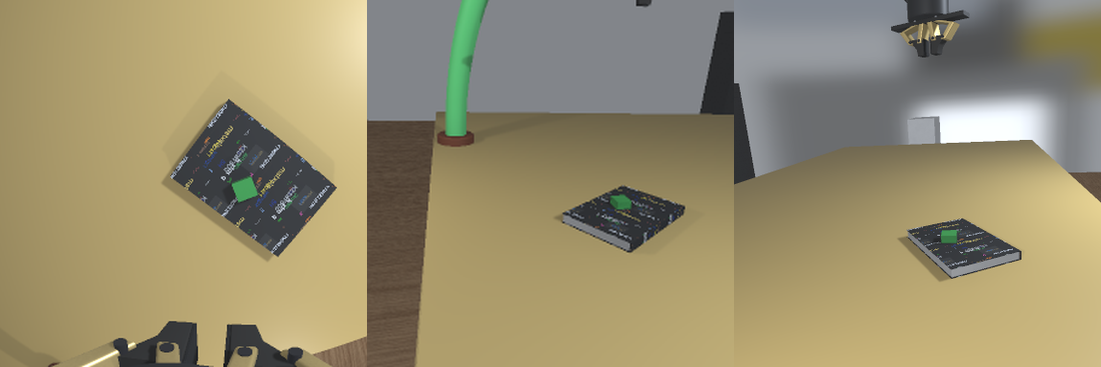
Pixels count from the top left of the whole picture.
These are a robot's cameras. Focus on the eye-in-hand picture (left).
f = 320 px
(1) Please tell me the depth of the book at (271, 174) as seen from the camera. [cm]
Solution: Somewhere near 37.6 centimetres.
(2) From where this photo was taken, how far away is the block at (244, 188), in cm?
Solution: It's 37.2 centimetres away.
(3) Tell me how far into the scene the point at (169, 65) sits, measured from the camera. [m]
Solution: Depth: 0.391 metres.
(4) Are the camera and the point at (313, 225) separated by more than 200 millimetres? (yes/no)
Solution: yes
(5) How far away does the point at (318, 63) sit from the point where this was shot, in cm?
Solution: The point at (318, 63) sits about 35.8 centimetres away.
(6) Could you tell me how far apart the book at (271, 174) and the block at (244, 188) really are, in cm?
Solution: I'd say 3.8 centimetres.
